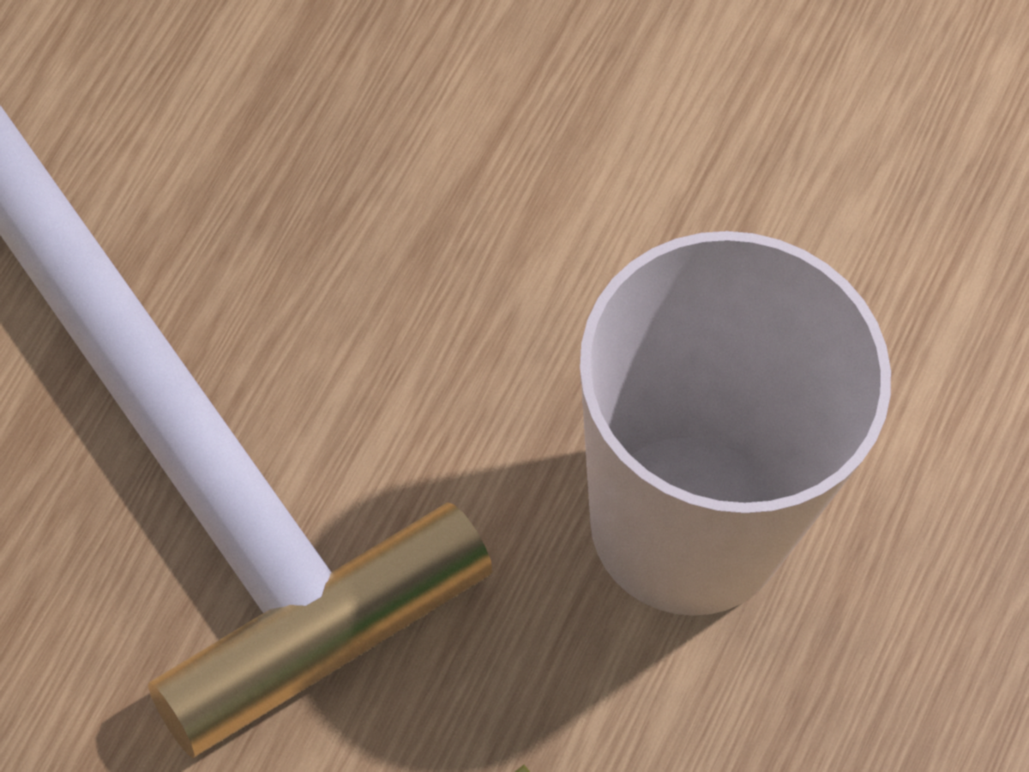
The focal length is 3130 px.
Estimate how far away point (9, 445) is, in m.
1.00
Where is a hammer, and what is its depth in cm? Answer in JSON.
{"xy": [225, 491], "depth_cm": 97.4}
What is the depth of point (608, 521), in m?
0.95
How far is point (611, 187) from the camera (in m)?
1.06
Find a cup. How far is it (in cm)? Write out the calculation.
Location: (723, 413)
Endpoints: (587, 319), (826, 506)
Size in pixels = sqrt((826 - 587)**2 + (506 - 319)**2) = 303 px
True size ~ 8.8 cm
Distance = focal length * true size / size in pixels = 3130 * 8.8 / 303 = 90.9 cm
